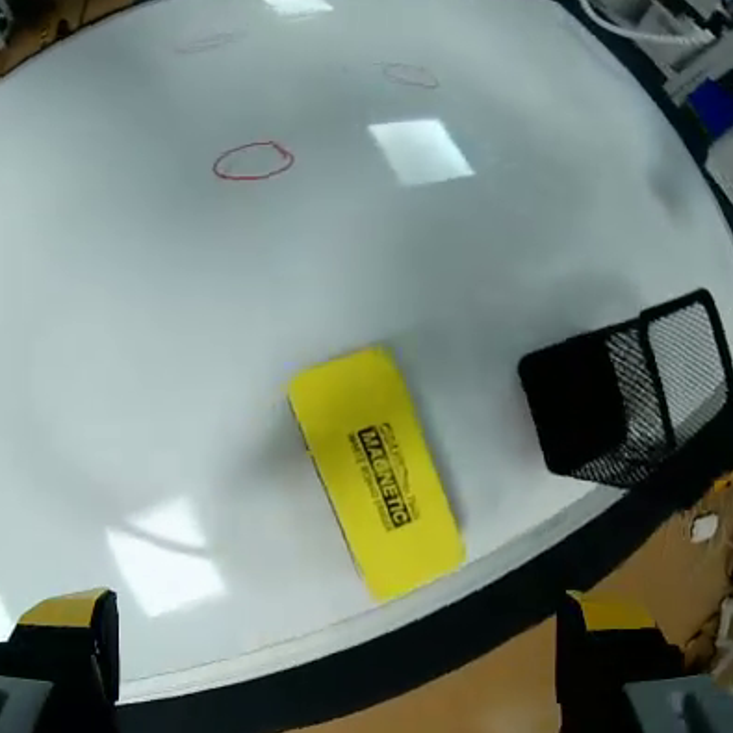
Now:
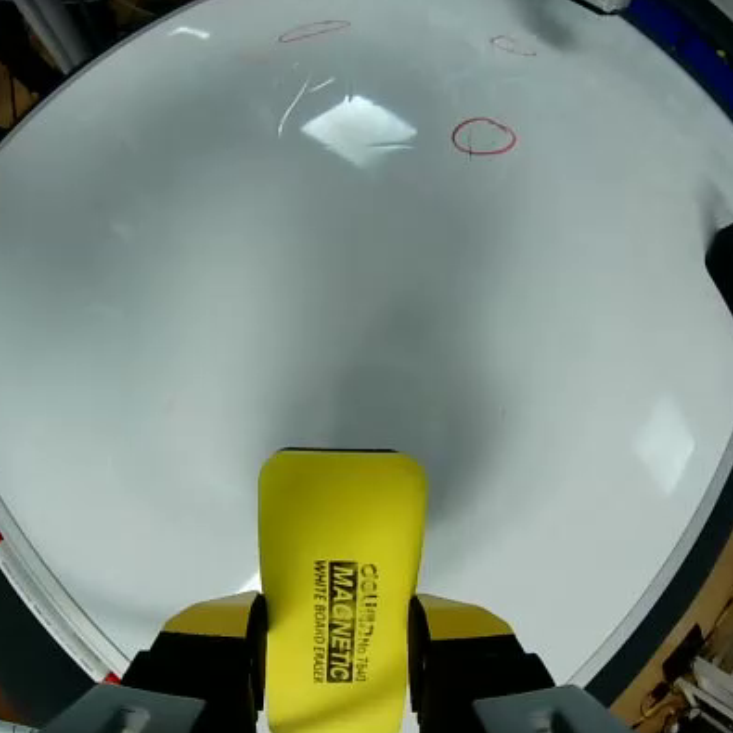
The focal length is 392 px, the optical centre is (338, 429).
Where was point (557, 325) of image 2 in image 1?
[191, 355]
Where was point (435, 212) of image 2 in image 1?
[147, 229]
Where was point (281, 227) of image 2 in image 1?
[53, 221]
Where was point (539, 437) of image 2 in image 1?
[126, 444]
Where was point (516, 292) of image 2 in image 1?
[167, 313]
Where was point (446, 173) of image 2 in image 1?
[184, 194]
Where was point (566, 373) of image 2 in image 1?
[176, 402]
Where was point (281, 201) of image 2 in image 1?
[65, 201]
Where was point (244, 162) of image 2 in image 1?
[70, 162]
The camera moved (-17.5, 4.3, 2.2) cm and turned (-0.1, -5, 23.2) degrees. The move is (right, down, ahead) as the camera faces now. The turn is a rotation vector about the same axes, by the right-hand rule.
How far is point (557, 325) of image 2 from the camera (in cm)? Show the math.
Match in image 1: (191, 355)
Lens distortion: too large to triangulate
Estimated depth ~ 16.7 cm
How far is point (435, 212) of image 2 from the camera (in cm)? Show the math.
Match in image 1: (147, 229)
Lens distortion: too large to triangulate
Estimated depth ~ 16.8 cm
